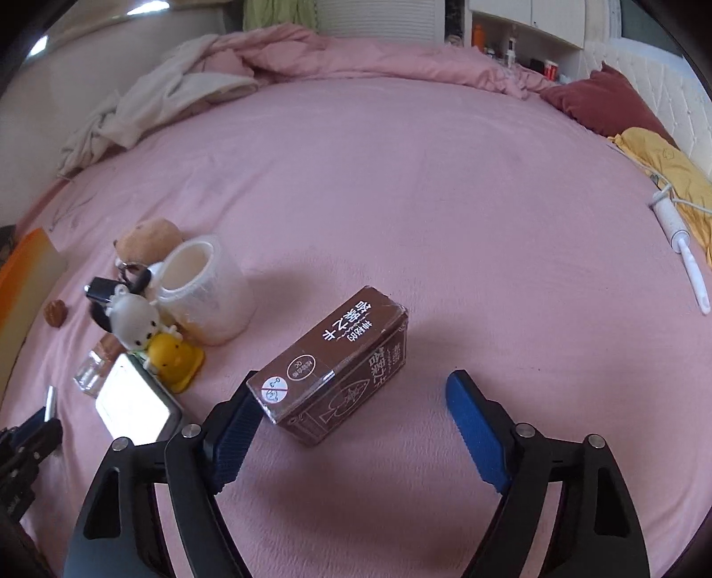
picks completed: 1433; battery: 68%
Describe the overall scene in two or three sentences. A black gripper with blue pads reaches over a bed covered with a pink sheet, with a small printed box near its jaws. A cluster of small items, including a whitish roll and little figurines, sits to the left. Rumpled bedding, a dark red cushion and some shelves are visible in the background.
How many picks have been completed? 1433 picks
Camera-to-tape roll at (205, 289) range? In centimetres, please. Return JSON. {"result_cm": 10.6}
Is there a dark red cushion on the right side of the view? Yes, there is.
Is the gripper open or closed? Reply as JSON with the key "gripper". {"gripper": "open"}
